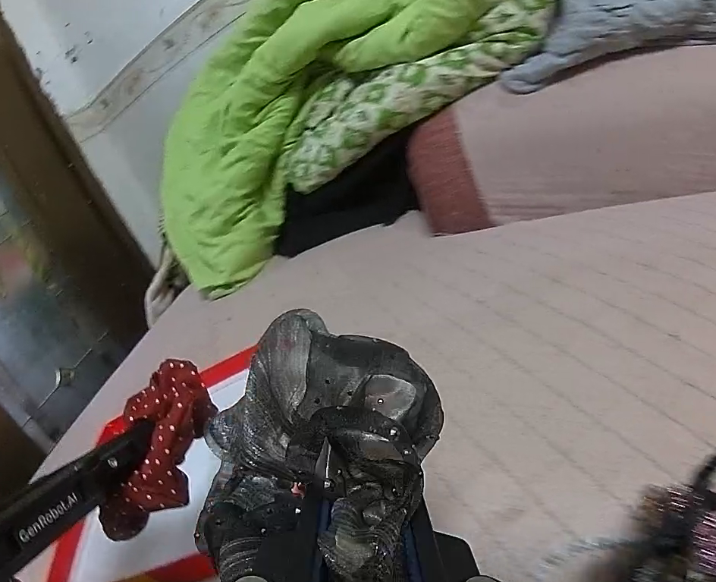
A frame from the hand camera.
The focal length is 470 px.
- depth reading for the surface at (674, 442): 22.1 cm.
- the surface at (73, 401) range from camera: 97.2 cm.
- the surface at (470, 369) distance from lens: 36.3 cm.
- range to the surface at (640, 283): 36.1 cm.
